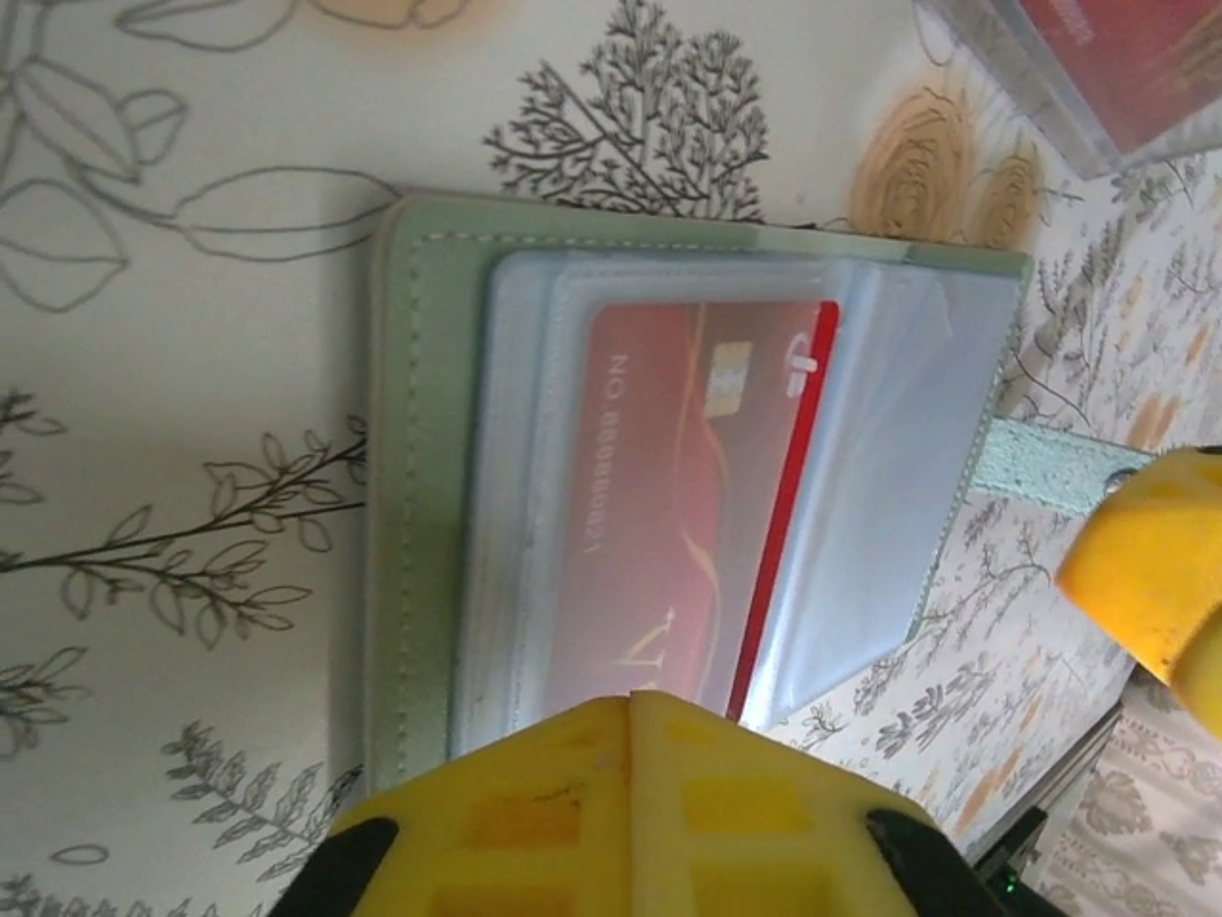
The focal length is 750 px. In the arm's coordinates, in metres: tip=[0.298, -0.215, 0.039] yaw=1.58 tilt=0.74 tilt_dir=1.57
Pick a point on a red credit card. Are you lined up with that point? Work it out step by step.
Red credit card: at (669, 516)
Going straight down, the gripper lands at: (554, 668)
Error right in the image ≈ 0.021 m
Error up in the image ≈ 0.017 m
Image right, in the arm's axes = (cos(yaw), sin(yaw)) = (cos(1.58), sin(1.58)) = (-0.009, 1.000)
Image up, in the arm's axes = (-sin(yaw), cos(yaw)) = (-1.000, -0.009)
Move = error right * image right + error up * image up = 0.021 * (-0.009, 1.000) + 0.017 * (-1.000, -0.009) = (-0.017, 0.021) m
Target = tip + move = (0.298, -0.215) + (-0.017, 0.021) = (0.281, -0.194) m
Distance to move = sqrt((-0.017)^2 + 0.021^2) = 0.027 m
Lined up (within 0.02 m)? 0.027 >= 0.02, so no
